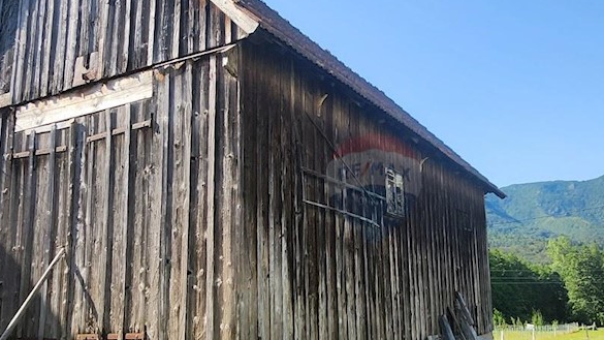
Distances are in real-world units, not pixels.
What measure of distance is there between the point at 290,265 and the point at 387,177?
13.4ft

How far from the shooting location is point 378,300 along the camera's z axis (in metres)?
10.2

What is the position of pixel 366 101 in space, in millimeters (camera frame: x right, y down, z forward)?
(1203, -1224, 10003)

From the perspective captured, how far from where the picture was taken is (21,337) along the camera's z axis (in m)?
8.87

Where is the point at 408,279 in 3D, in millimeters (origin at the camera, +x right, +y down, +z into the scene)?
(2328, 2375, 11619)

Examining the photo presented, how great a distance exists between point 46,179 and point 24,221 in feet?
2.56

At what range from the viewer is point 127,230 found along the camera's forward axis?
318 inches

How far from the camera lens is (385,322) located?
10.4m

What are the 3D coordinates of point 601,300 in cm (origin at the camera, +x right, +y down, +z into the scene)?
(3730, 1621, 6368)

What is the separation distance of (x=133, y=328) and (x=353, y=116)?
526 cm

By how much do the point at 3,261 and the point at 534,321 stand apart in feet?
168

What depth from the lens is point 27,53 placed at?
10.3 metres

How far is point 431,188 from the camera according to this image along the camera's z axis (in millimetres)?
13731

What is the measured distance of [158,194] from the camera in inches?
310

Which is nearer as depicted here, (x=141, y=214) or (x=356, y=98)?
(x=141, y=214)

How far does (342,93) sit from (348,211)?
2.15 m

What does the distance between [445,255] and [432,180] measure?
2012mm

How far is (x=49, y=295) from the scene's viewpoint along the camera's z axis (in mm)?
8749

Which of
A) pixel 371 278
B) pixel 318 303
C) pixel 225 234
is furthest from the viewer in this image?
pixel 371 278

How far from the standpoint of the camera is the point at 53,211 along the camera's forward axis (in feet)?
29.8

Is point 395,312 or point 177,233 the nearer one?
point 177,233

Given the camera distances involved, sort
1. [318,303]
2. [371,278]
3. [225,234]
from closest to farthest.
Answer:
[225,234] < [318,303] < [371,278]
